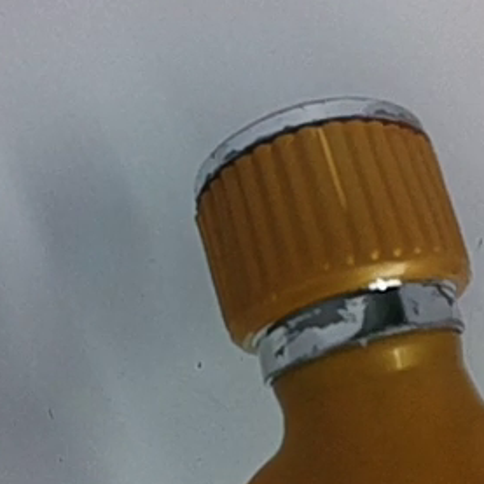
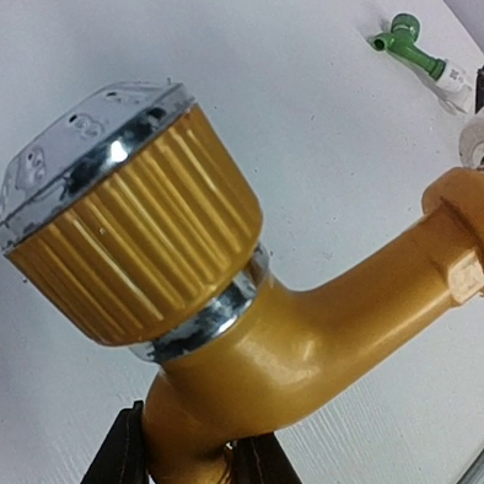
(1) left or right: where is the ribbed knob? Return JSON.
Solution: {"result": "left"}
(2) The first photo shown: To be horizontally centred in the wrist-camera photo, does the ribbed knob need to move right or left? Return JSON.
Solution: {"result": "left"}
